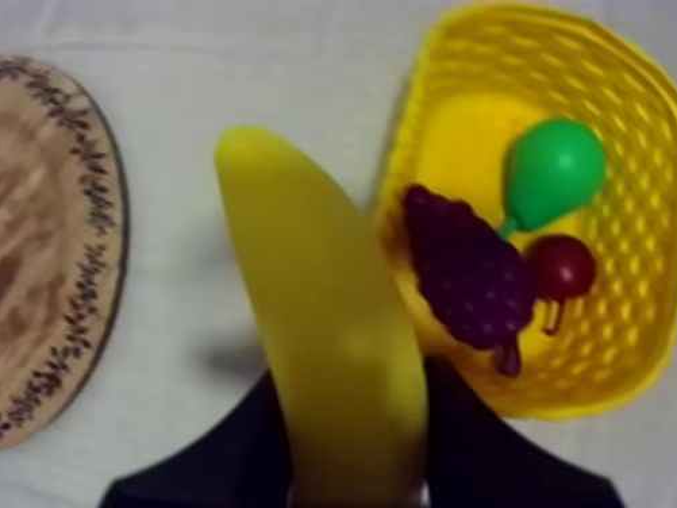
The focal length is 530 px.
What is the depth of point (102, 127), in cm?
31.4
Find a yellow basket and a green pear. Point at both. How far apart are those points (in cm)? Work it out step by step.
Yellow basket: at (668, 176), depth: about 28.2 cm
Green pear: at (554, 169), depth: about 30.1 cm
Gap across the image: about 7.0 cm
Depth gap = 30.1 - 28.2 = 1.9 cm
Straight-line distance = sqrt(gap across the image^2 + depth gap^2) = sqrt(7.0^2 + 1.9^2) = 7.3 cm
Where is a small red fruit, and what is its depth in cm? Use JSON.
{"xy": [564, 266], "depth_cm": 30.0}
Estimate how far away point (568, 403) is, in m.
0.239
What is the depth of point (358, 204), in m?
0.337
